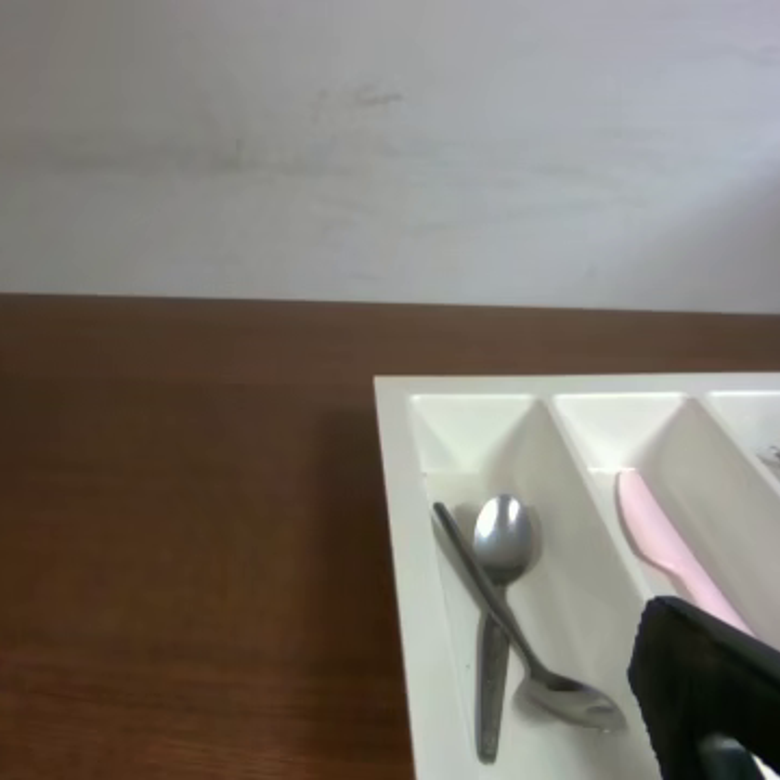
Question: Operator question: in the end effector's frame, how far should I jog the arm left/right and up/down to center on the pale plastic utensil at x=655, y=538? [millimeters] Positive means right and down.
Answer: 173, 148

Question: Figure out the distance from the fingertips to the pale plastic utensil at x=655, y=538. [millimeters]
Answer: 311

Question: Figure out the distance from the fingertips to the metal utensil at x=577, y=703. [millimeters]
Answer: 226

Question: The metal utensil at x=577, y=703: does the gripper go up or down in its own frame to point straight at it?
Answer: down

